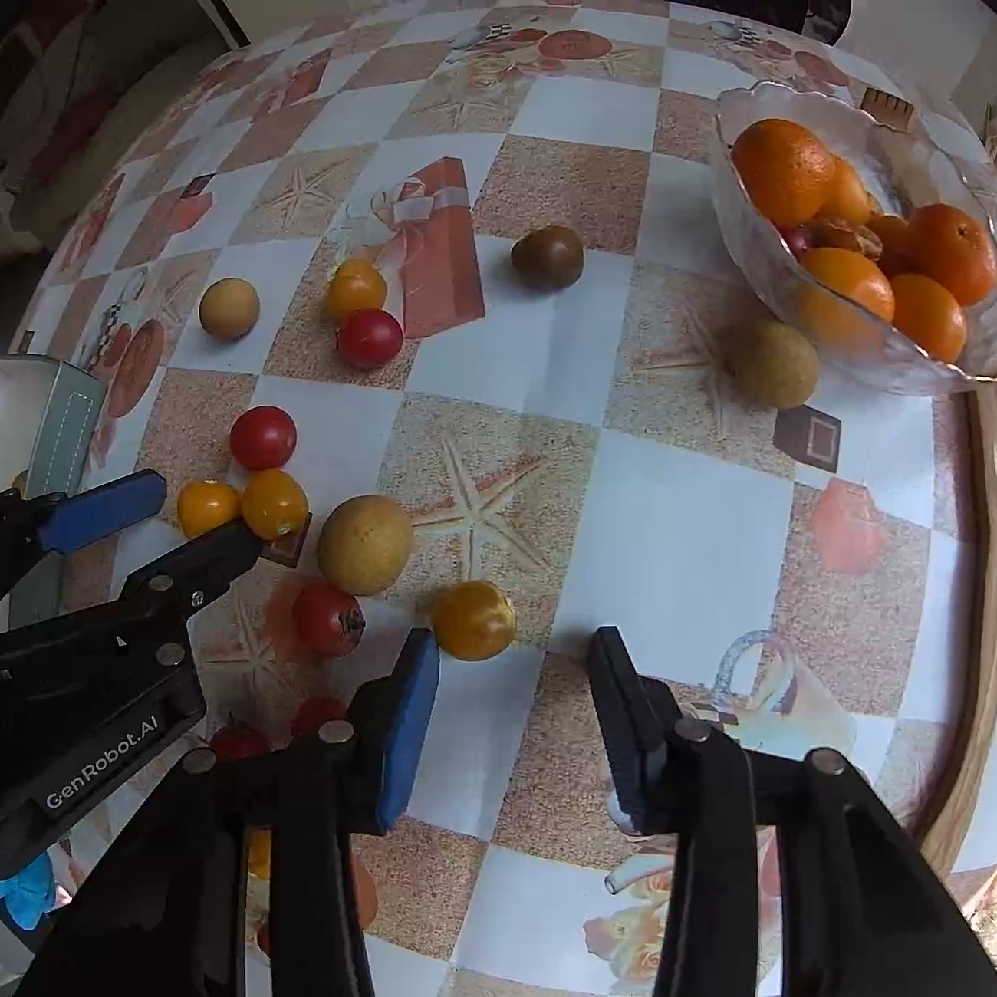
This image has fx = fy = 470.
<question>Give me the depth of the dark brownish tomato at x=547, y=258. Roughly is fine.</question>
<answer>128 mm</answer>
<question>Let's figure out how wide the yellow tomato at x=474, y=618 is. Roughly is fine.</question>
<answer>22 mm</answer>
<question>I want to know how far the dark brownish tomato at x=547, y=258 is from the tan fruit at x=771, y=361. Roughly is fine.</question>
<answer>73 mm</answer>
